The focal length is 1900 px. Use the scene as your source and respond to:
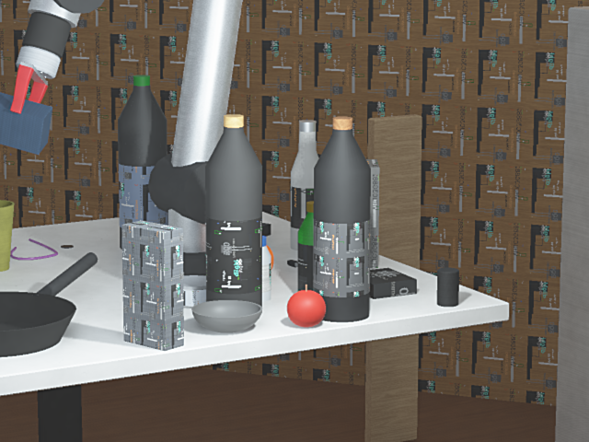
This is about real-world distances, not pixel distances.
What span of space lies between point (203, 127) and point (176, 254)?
1.643 feet

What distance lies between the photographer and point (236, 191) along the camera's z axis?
2.906m

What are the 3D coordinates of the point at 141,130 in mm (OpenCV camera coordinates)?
(-271, -160, 3362)

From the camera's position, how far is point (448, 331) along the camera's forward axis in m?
5.561

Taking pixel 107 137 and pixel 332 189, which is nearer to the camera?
pixel 332 189

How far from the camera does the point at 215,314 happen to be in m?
2.924

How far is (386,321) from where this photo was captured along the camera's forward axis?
294.2 cm

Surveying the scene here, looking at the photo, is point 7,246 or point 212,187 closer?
point 212,187

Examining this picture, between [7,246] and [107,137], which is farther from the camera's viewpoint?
[107,137]

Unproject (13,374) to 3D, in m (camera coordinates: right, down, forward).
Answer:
(-0.392, 0.213, 2.653)

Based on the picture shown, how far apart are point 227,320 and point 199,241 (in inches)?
16.93

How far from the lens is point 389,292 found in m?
3.082

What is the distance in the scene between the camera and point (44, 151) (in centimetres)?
590.8

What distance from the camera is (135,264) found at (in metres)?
2.777

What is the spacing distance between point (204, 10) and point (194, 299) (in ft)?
1.683

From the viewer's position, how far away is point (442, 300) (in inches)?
118.95

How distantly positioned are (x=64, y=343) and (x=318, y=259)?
41.2cm
